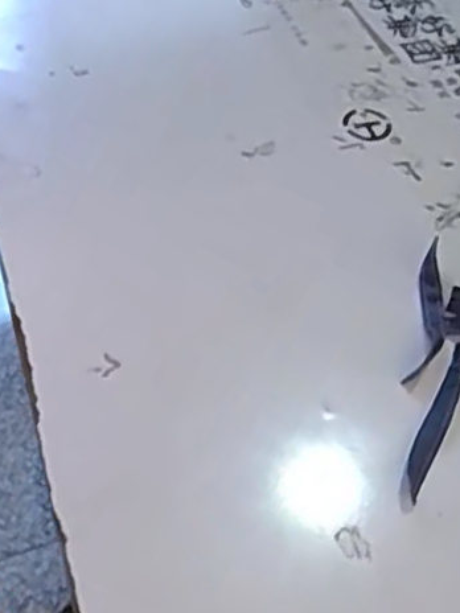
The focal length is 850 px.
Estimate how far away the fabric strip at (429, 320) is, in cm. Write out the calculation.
Endpoints: (438, 237), (415, 379)
Physical span ~ 6.9 cm
Apparent span = sqrt((438 - 415)**2 + (379 - 237)**2) = 144 px
Distance from the camera = focal length * physical span / apparent span = 850 * 6.9 / 144 = 40.7 cm
